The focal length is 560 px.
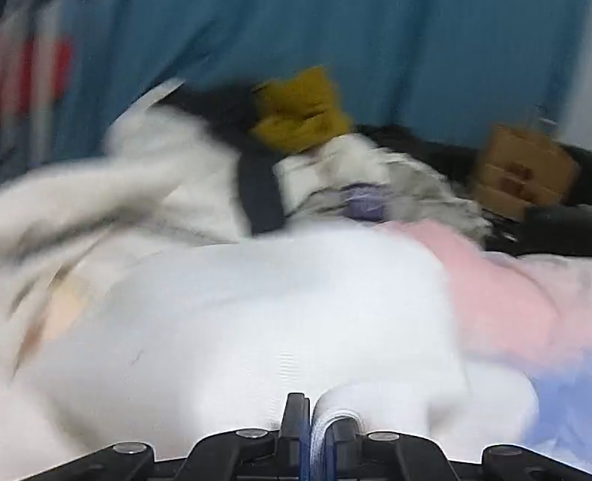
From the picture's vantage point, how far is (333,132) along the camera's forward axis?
1327 millimetres

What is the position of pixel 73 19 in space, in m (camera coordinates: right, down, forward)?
(-0.620, -0.620, 1.390)

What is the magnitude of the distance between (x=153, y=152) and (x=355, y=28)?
0.854 m

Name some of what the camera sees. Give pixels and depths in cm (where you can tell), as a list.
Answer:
- pink-and-blue bedsheet (575, 324): 69.7 cm
- white garment (282, 324)

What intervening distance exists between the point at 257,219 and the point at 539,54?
58.32 inches

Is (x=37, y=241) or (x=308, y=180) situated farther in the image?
(x=308, y=180)

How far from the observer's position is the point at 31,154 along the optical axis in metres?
1.272

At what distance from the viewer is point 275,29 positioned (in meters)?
1.622

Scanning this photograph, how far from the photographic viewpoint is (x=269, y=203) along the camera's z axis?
1.207 m

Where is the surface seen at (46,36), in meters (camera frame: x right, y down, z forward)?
(-0.591, -0.488, 1.169)

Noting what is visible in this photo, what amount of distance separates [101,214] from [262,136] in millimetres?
784

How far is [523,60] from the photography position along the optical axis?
1.963 meters

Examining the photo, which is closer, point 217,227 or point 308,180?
point 217,227

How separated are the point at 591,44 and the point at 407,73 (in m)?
0.859

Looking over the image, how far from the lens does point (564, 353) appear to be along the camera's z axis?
63.0 cm

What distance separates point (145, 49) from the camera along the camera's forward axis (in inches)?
59.12

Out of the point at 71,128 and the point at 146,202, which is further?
the point at 71,128

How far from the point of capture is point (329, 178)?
4.268 feet
